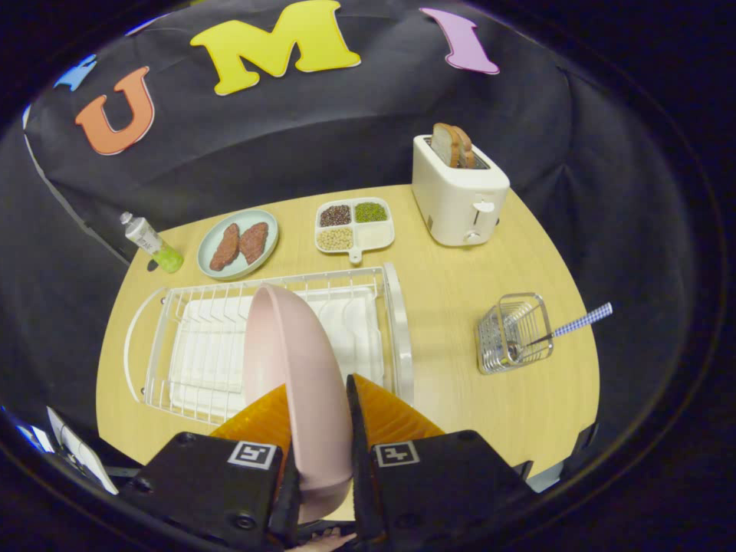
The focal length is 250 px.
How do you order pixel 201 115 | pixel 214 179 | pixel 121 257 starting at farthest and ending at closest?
pixel 121 257, pixel 214 179, pixel 201 115

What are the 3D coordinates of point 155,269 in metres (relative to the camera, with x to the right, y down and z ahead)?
(-0.587, -0.027, 0.500)

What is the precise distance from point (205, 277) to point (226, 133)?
1.382ft

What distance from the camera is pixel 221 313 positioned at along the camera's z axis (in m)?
0.389

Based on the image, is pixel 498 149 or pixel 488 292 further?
pixel 498 149

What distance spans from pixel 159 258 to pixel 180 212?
28.3cm

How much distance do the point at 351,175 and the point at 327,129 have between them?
0.171 m

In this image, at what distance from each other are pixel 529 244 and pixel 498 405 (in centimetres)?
39.3

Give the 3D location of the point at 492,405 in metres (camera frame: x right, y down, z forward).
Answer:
(0.205, 0.223, 0.295)

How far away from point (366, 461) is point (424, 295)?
0.371m

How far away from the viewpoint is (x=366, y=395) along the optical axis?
0.373ft

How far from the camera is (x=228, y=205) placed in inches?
24.94

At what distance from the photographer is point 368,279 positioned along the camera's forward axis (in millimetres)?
430

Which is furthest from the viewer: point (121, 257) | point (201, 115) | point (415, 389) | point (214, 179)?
point (121, 257)

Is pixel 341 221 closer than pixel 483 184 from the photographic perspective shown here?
No

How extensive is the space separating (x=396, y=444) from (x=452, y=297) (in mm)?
374

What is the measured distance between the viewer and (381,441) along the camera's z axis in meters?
0.073

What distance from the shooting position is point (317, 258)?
48.3 centimetres

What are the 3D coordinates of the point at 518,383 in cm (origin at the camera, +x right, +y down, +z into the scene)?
(26.1, 19.7, 31.3)

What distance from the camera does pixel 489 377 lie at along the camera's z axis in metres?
0.324

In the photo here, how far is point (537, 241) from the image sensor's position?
0.480m

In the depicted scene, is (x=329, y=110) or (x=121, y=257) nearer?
(x=329, y=110)

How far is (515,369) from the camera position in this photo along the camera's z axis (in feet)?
1.076
